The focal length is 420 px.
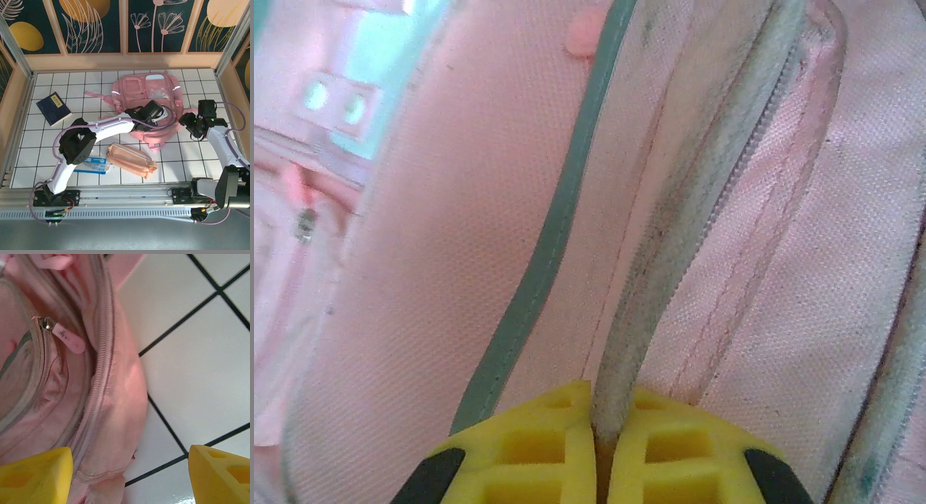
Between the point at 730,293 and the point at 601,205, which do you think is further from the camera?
the point at 601,205

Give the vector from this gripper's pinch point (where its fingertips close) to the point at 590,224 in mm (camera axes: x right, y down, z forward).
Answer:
(-1, -43, 23)

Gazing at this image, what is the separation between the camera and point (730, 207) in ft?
0.300

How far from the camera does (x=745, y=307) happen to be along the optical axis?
0.294 feet

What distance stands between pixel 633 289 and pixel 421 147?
110mm

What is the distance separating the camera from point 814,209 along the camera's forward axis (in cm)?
9.0

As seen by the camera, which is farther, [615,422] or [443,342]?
[443,342]

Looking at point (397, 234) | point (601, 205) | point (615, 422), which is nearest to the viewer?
point (615, 422)

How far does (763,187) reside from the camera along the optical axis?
9.1 centimetres

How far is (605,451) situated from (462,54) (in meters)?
0.144

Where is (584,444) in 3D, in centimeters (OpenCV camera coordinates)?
(-0.1, 3.0, 6.6)

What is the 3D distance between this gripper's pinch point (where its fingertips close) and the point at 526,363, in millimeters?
29

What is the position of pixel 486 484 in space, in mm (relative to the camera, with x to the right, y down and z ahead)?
(-14, 32, 58)

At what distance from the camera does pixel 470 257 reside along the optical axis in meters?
0.134

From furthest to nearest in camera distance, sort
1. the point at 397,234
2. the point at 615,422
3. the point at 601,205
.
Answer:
the point at 397,234 > the point at 601,205 > the point at 615,422

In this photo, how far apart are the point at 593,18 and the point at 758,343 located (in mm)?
109

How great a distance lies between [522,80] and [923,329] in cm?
13.0

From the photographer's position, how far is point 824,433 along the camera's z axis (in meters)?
0.083

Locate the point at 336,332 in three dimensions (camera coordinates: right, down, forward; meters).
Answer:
(-0.090, 0.028, 0.147)

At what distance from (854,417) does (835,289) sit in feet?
0.087

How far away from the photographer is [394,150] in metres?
0.156

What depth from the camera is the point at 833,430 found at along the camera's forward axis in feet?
0.273

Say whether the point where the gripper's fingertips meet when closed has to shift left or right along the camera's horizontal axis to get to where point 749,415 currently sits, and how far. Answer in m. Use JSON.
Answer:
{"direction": "right", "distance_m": 0.032}

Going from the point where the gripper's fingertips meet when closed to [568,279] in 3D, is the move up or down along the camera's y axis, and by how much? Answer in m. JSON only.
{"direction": "up", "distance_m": 0.027}

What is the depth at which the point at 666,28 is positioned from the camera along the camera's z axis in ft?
0.369

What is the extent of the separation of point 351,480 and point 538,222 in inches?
4.09

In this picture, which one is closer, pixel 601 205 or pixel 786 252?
pixel 786 252
